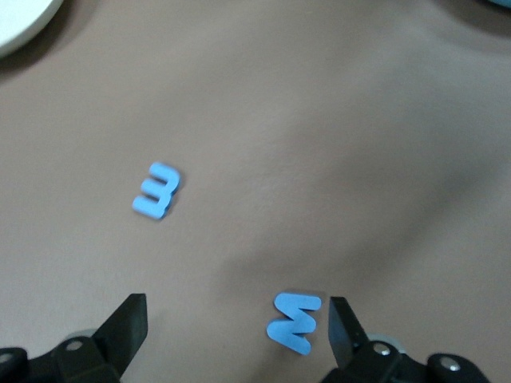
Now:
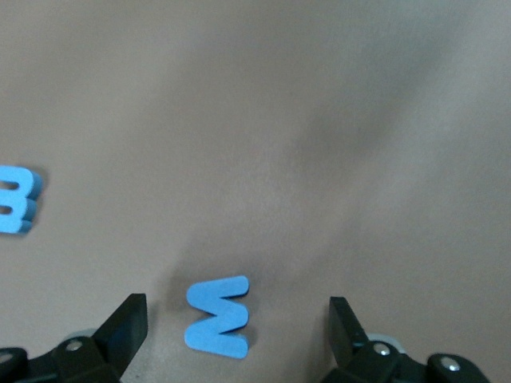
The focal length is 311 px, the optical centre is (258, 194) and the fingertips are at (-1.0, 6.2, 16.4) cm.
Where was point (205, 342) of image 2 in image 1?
[281, 337]
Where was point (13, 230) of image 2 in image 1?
[159, 215]
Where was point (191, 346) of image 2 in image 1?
[270, 336]
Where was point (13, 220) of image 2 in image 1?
[159, 208]
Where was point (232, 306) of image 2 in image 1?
[306, 317]
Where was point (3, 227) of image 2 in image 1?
[153, 211]
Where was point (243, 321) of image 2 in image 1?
[312, 329]
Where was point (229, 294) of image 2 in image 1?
[306, 307]
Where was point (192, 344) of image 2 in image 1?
[272, 335]
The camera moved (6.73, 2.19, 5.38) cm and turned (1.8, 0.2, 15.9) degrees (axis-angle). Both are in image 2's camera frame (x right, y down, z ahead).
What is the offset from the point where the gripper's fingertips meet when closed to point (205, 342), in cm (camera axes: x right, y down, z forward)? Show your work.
Match in image 1: (281, 337)
Lens distortion: small
With the camera's turn undone = (281, 337) rotated by (-1.8, -0.2, -15.9) degrees = (320, 337)
Parallax in x = 320 − 205 = 115 px
Pixels from centre = 320 − 258 = 62 px
Depth = (focal length × move right − pixels from centre × move ahead) ÷ parallax = (311 × 6.73 − 62 × 5.38) ÷ 115 = (2093.03 − 333.56) ÷ 115 = 1759.47 ÷ 115 = 15.3 cm
Right of the camera = (x − centre x) × depth ÷ focal length = (205 − 258) × 15.3 ÷ 311 = -2.6 cm
Down from the camera = (y − centre y) × depth ÷ focal length = (342 − 194) × 15.3 ÷ 311 = 7.3 cm
Offset = (right, down, depth) − fingertips = (-2.6, 7.3, 15.3) − (-1.0, 6.2, 16.4) = (-1.6, 1.1, -1.1) cm
Between the fingers? yes
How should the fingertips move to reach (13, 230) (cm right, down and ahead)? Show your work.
Match in image 1: (159, 215)
Lens distortion: small
With the camera's turn undone = (159, 215) rotated by (-1.8, -0.2, -15.9) degrees = (168, 251)
Parallax in x = 168 − 13 = 155 px
Pixels from centre = 168 − 258 = -90 px
Depth = (focal length × move right − pixels from centre × move ahead) ÷ parallax = (311 × 6.73 − (-90) × 5.38) ÷ 155 = (2093.03 − (-484.2)) ÷ 155 = 2577.23 ÷ 155 = 16.6 cm
Right of the camera = (x − centre x) × depth ÷ focal length = (13 − 258) × 16.6 ÷ 311 = -13.1 cm
Down from the camera = (y − centre y) × depth ÷ focal length = (230 − 194) × 16.6 ÷ 311 = 1.9 cm
Offset = (right, down, depth) − fingertips = (-13.1, 1.9, 16.6) − (-1.0, 6.2, 16.4) = (-12.1, -4.3, 0.2) cm
Between the fingers? no
